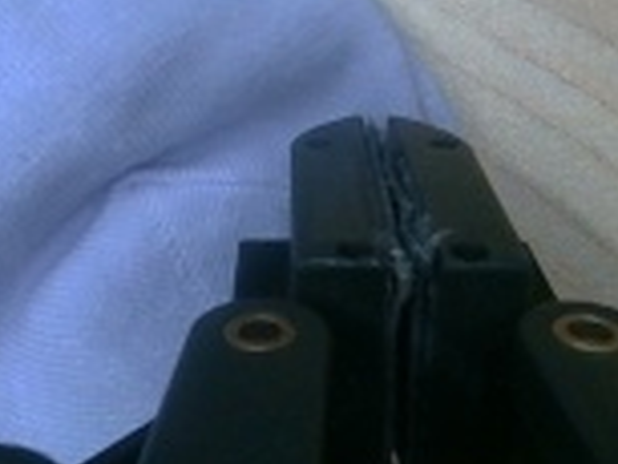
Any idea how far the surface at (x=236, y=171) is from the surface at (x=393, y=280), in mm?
Around 32 mm.

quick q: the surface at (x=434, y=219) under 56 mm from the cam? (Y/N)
N.

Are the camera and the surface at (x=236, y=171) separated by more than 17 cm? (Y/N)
N.

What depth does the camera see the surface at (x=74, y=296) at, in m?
The depth is 0.103 m.

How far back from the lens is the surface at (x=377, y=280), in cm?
Close to 7.7 cm.

